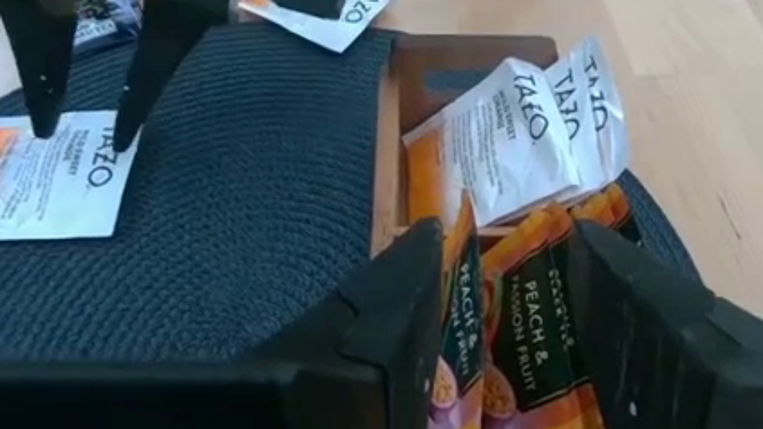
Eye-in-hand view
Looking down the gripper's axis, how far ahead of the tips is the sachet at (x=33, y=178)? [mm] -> 148
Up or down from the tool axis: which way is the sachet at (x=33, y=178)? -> down
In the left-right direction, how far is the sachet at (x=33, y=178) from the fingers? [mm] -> left by 204
